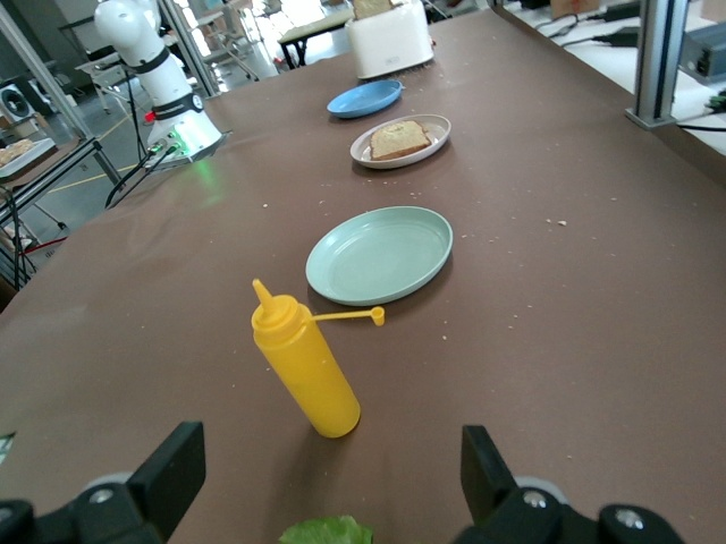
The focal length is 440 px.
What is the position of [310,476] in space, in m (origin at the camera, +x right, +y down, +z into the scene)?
(-0.049, 0.178, 0.384)

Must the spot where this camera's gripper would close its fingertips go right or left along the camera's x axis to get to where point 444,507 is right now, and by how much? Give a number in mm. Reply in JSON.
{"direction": "right", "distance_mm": 70}

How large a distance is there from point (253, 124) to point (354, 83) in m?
0.332

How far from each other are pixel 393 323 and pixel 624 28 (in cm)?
96.0

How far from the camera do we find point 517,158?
70.9cm

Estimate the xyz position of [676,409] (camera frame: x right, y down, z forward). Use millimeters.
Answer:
(241, 105, 338)

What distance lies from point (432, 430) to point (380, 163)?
20.83 inches

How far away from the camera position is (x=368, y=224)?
65.1cm

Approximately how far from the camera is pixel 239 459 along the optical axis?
418mm

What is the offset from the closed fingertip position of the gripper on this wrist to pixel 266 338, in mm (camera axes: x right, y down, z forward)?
(-64, -12, 163)

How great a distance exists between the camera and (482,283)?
50.8cm

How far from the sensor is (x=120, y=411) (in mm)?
514

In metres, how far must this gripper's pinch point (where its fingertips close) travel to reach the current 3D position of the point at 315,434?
0.271

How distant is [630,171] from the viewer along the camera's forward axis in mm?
594

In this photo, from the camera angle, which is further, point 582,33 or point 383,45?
point 383,45

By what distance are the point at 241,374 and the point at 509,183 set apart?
0.466 meters

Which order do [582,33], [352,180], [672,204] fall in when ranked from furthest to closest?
1. [582,33]
2. [352,180]
3. [672,204]

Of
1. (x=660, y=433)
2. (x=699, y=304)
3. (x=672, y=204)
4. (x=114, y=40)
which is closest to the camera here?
(x=660, y=433)

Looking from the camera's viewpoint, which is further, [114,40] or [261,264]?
[114,40]

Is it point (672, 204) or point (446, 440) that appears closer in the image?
point (446, 440)

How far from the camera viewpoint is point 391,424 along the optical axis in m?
0.401

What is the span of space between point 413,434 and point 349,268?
0.264 meters

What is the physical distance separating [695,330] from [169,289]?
68.4 cm

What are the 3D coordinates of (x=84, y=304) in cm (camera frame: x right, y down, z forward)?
(-47.9, 5.1, 74.0)

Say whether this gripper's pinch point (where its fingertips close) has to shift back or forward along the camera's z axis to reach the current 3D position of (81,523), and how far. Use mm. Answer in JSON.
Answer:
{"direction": "back", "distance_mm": 68}

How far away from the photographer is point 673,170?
57.0 centimetres

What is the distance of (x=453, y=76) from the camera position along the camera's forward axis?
1.129 m
